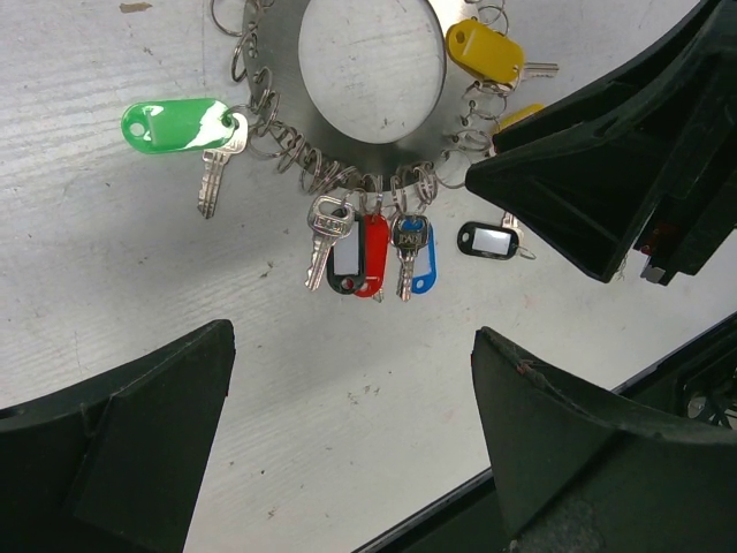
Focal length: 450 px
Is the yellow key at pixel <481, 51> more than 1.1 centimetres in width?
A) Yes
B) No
A)
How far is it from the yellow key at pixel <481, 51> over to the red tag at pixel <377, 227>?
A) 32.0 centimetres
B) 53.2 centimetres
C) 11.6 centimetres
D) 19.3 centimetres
C)
